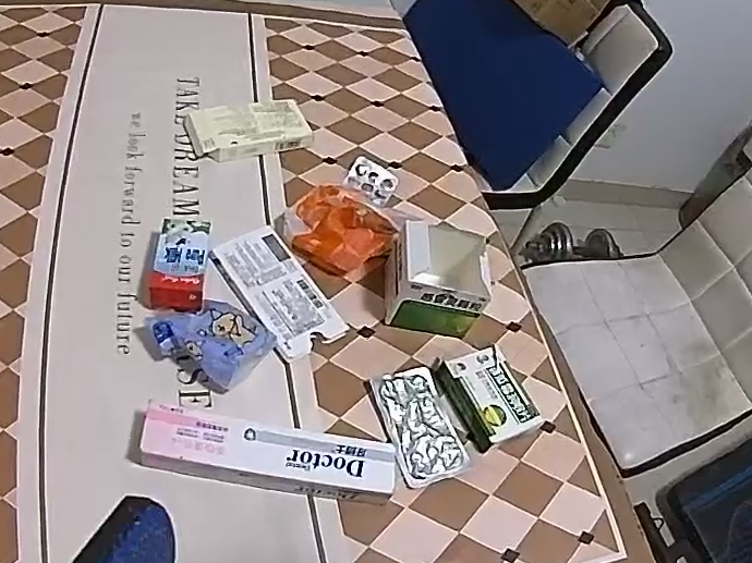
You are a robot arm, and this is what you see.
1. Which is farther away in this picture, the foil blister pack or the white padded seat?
white padded seat
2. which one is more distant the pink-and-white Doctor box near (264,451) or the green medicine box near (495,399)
green medicine box
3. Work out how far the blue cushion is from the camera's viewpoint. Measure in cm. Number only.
127.7
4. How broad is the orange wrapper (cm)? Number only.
11.1
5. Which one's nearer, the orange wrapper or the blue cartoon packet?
blue cartoon packet
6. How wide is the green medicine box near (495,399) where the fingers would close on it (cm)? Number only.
7.2
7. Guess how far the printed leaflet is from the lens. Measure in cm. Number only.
65.0
